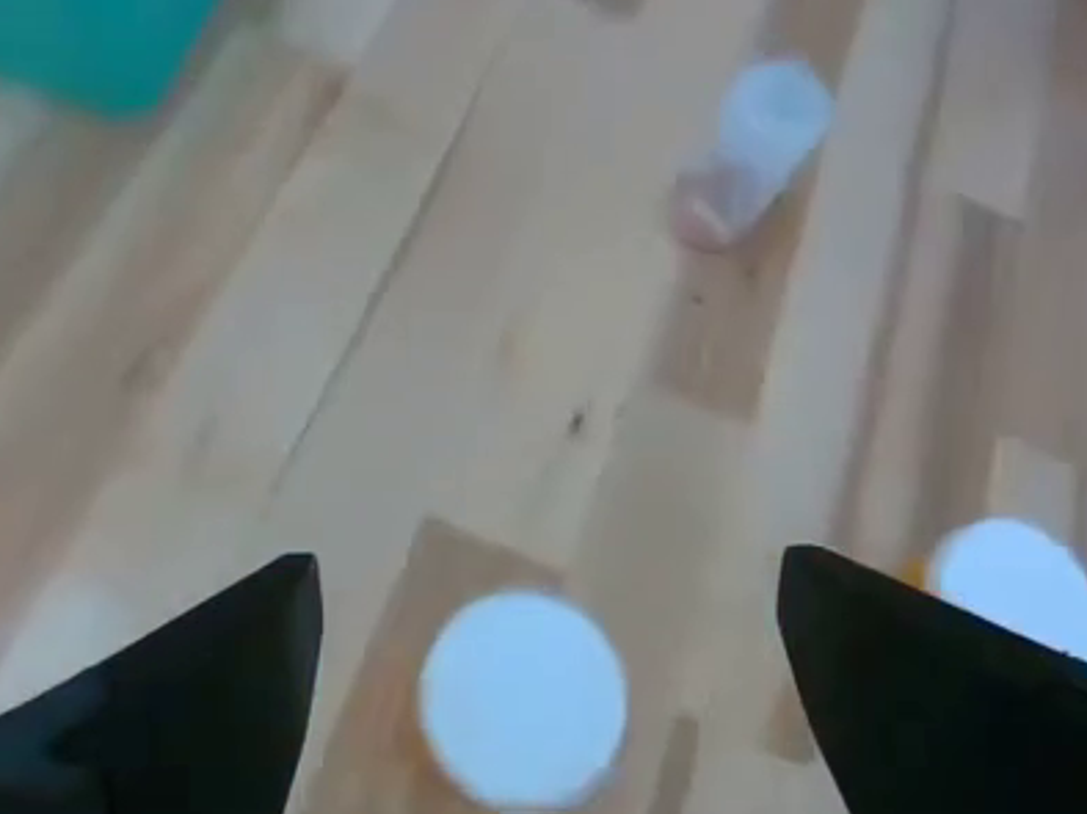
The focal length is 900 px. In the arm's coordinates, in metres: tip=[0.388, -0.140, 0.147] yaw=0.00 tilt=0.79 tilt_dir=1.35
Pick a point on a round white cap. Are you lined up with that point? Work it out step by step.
Round white cap: pixel (525, 677)
Going straight down, the gripper lands at: (425, 690)
Offset right in the image ~ 0.021 m
Offset up in the image ~ 0.003 m
Image right, in the arm's axes = (cos(yaw), sin(yaw)) = (cos(0.00), sin(0.00)) = (1.000, 0.000)
Image up, in the arm's axes = (-sin(yaw), cos(yaw)) = (0.000, 1.000)
Move = offset right * image right + offset up * image up = 0.021 * (1.000, 0.000) + 0.003 * (0.000, 1.000) = (0.021, 0.003) m
New position = tip + move = (0.388, -0.140) + (0.021, 0.003) = (0.409, -0.137) m
Distance to move = sqrt(0.021**2 + 0.003**2) = 0.021 m
Lined up (within 0.02 m)? 0.021 >= 0.02, so no
